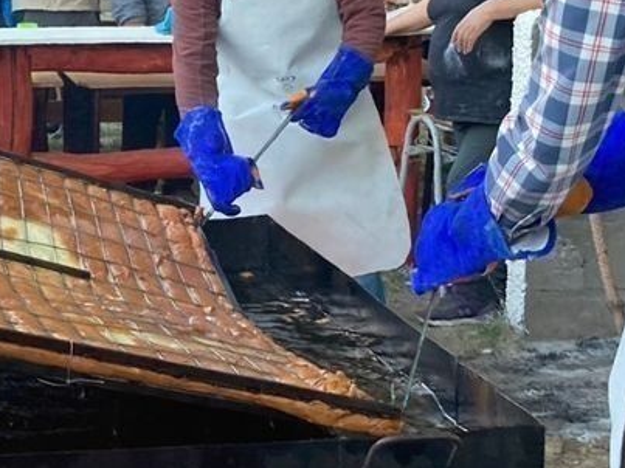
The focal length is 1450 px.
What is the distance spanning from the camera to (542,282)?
6374 millimetres

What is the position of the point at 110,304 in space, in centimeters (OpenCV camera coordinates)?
(-41, 15, 297)

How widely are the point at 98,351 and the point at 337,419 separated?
50 centimetres

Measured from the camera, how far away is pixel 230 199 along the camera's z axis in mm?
4634

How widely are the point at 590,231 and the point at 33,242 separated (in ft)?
11.7

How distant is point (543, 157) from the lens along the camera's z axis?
2.51 meters

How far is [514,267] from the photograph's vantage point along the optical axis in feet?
21.3

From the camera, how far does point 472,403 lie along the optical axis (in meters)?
3.13

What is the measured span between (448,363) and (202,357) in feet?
2.81

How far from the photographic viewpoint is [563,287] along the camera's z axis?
638 centimetres

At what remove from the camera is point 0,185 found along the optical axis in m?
3.56

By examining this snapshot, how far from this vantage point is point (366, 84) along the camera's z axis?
5.00m

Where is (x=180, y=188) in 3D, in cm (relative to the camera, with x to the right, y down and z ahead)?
(-74, -25, 811)

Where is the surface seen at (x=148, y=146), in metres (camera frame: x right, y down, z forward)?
(-0.95, -0.51, 8.36)

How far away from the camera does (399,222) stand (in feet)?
17.7

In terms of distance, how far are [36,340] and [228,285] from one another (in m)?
1.35

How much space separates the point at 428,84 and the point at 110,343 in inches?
181

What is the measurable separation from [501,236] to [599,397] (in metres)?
3.17
